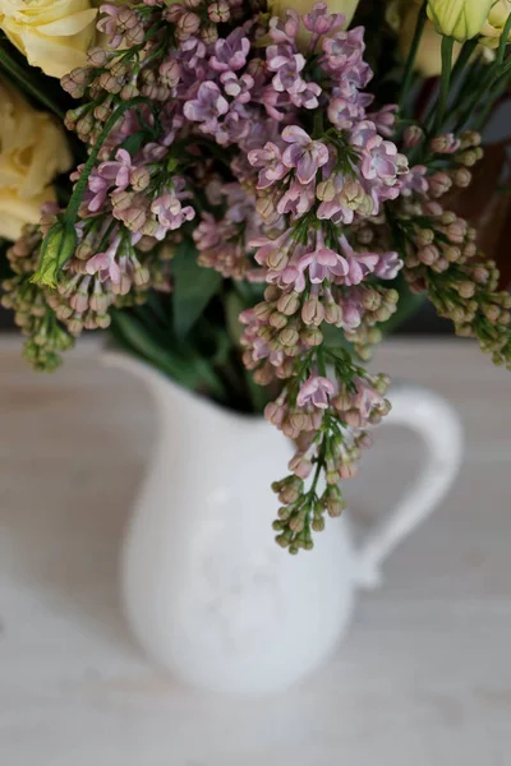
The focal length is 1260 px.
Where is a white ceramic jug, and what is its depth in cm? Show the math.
Position in the image: (234, 550)
Edges: (137, 635), (438, 397)
Span in pixels = √((438 − 137)² + (635 − 397)²) = 384 px
Real span ≈ 22.9 cm
Depth = focal length × real span / span in pixels = 1260 × 22.9 / 384 = 75.1 cm
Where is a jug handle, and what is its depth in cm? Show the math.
Position in the image: (427, 483)
Edges: (371, 587), (442, 398)
Span in pixels = √((442 − 371)² + (587 − 398)²) = 202 px
Real span ≈ 12.0 cm
Depth = focal length × real span / span in pixels = 1260 × 12.0 / 202 = 74.9 cm
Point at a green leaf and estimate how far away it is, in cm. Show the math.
Position in the image: (166, 355)
Edges: (111, 317), (225, 395)
Span in pixels = √((225 − 111)² + (395 − 317)²) = 138 px
Real span ≈ 7.7 cm
Depth = focal length × real span / span in pixels = 1260 × 7.7 / 138 = 70.3 cm
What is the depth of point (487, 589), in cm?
85.2
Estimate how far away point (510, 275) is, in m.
0.62
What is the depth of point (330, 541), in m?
0.77
